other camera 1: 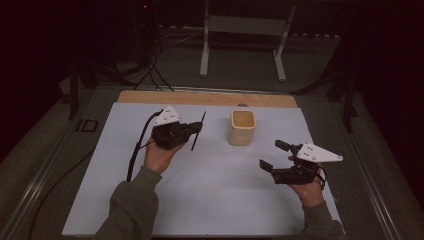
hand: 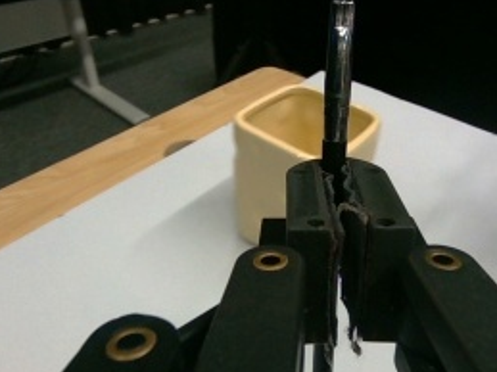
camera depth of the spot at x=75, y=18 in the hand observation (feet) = 5
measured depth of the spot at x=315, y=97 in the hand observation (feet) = 1
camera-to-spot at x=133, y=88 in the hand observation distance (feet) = 6
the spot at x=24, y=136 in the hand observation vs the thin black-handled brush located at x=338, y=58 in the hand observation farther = spot at x=24, y=136 in the hand observation
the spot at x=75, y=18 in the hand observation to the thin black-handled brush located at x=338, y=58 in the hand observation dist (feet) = 6
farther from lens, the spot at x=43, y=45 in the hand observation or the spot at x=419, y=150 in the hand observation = spot at x=43, y=45 in the hand observation
